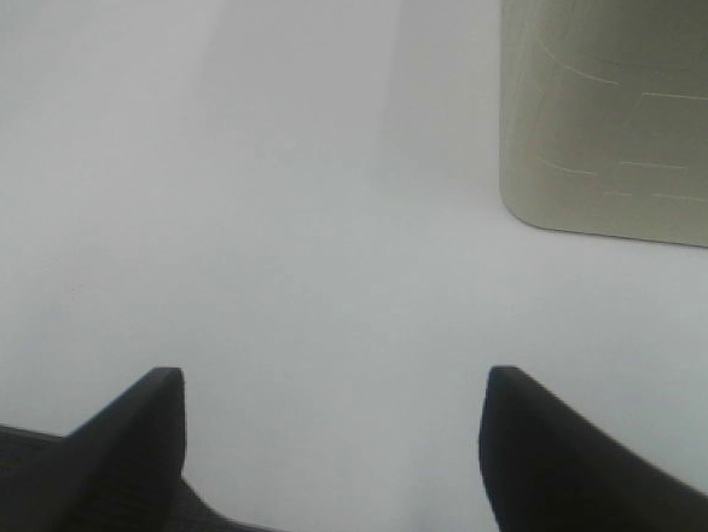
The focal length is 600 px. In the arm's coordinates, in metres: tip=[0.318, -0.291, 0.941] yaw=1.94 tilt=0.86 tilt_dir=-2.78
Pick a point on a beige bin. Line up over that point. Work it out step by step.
Beige bin: at (610, 105)
Going straight down, the gripper lands at: (320, 515)
Gap right in the picture ~ 0.142 m
Gap up in the picture ~ 0.176 m
Picture right, in the arm's axes = (cos(yaw), sin(yaw)) = (cos(1.94), sin(1.94)) = (-0.361, 0.933)
Picture up, in the arm's axes = (-sin(yaw), cos(yaw)) = (-0.933, -0.361)
Move = gap right * picture right + gap up * picture up = 0.142 * (-0.361, 0.933) + 0.176 * (-0.933, -0.361) = (-0.215, 0.069) m
Goal = tip + move = (0.318, -0.291) + (-0.215, 0.069) = (0.103, -0.222) m
Length of the move = sqrt((-0.215)**2 + 0.069**2) = 0.226 m
Lined up already (within 0.02 m)? 0.226 >= 0.02, so no
